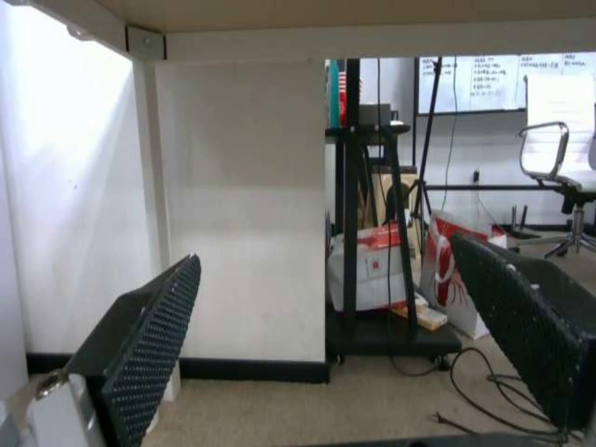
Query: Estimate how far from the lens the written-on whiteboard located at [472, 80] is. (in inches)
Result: 96.4 in.
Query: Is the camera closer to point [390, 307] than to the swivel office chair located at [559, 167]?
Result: Yes.
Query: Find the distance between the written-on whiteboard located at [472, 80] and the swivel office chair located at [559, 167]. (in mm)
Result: 1005 mm.
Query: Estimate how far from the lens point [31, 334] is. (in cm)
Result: 93.3 cm.
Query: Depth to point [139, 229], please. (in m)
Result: 0.873 m.
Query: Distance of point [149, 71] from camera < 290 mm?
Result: No.
